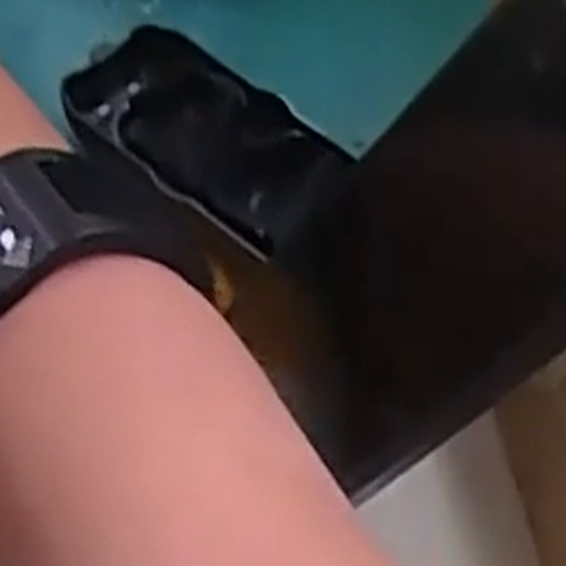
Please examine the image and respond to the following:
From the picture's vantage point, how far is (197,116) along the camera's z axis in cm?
41.0

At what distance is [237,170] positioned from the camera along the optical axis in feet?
1.344

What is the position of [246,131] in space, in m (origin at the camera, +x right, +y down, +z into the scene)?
(-0.012, -0.048, 0.404)

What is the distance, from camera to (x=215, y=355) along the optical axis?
0.197 meters

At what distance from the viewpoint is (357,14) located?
0.483 metres

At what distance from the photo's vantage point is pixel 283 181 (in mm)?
405

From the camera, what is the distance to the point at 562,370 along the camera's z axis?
0.332m

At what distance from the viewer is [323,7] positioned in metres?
0.482

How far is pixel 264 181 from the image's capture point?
40.7 centimetres

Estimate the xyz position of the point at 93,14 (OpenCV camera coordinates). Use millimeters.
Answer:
(-70, -100, 470)

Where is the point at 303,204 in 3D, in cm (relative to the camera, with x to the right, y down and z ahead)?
(0.6, -2.5, 40.6)

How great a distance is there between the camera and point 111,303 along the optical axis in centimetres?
19.9
